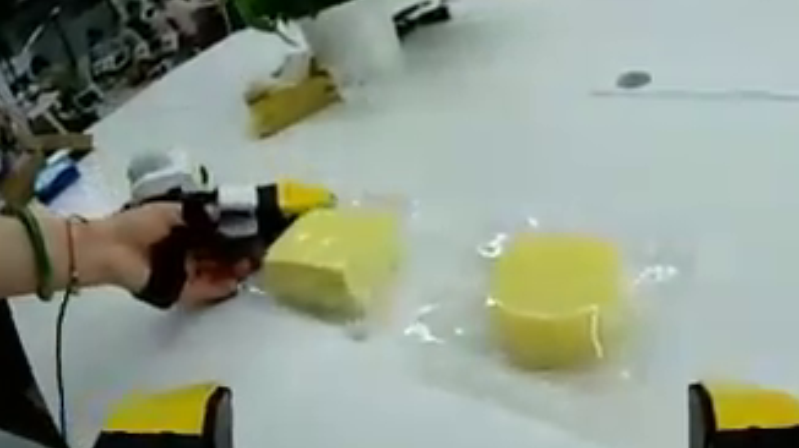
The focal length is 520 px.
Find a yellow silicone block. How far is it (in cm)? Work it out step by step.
Pixel: (557, 285)
Endpoints: (488, 302), (626, 302)
Span in the image = 626 - 488 = 138 px
Physical span ~ 7.6 cm
Distance from the camera = focal length * physical span / span in the image = 520 * 7.6 / 138 = 28.6 cm
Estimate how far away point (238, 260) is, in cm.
41.6
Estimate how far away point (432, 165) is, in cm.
50.9
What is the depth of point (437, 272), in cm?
37.4
